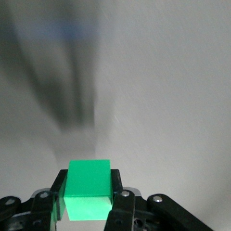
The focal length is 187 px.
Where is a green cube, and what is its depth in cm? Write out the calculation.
Location: (87, 188)
Edge pixels: (87, 159), (87, 220)
Apparent size = 220 − 159 = 61 px
Physical size ≈ 4.6 cm
Depth = focal length × physical size / apparent size = 187 × 4.6 / 61 = 14.1 cm
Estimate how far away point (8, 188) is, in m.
0.238
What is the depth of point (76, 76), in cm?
15.3
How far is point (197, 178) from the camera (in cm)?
27.4
